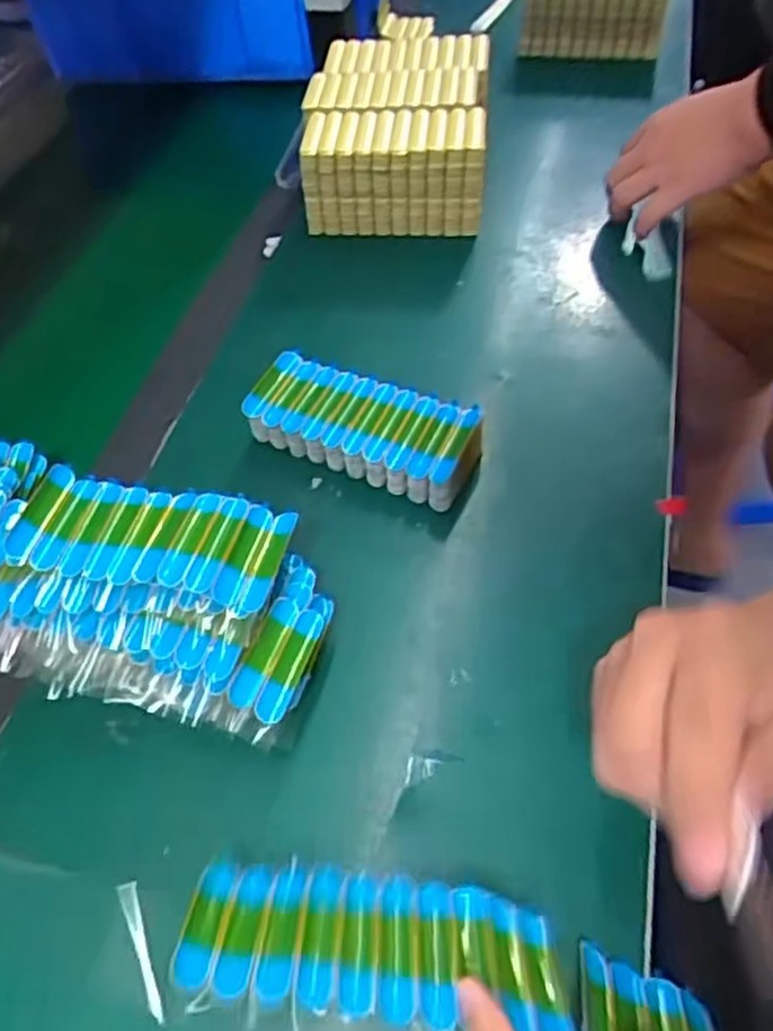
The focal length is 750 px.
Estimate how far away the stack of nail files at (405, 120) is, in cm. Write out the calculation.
Edges: (403, 28), (403, 236)
Physical size ≈ 19.9 cm
Size in pixels = 236 - 28 = 208 px
Distance = focal length × physical size / size in pixels = 750 × 19.9 / 208 = 71.8 cm
